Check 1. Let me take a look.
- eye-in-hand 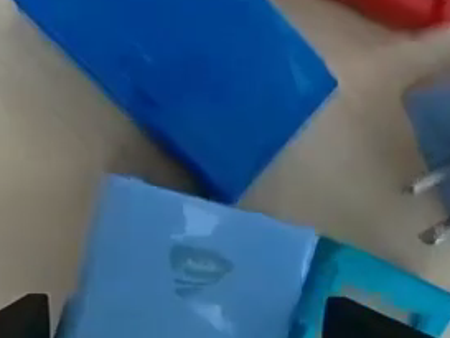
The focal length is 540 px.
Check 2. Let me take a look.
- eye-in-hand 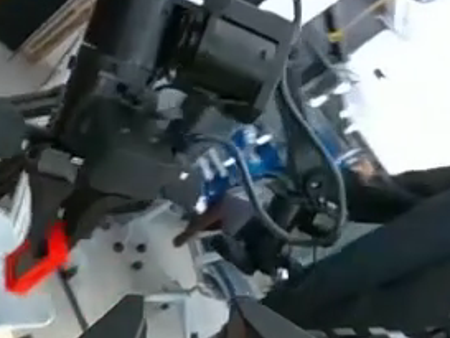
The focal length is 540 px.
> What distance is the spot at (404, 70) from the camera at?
roughly 3217 mm
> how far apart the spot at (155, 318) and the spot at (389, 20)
roughly 2169 mm
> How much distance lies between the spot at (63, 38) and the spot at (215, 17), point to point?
roughly 3620 mm
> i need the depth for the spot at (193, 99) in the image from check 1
roughly 109 mm
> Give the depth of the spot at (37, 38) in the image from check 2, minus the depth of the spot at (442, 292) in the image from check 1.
3441 mm
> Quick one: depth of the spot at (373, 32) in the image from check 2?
roughly 3336 mm
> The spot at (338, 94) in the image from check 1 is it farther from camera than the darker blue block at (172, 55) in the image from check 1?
yes
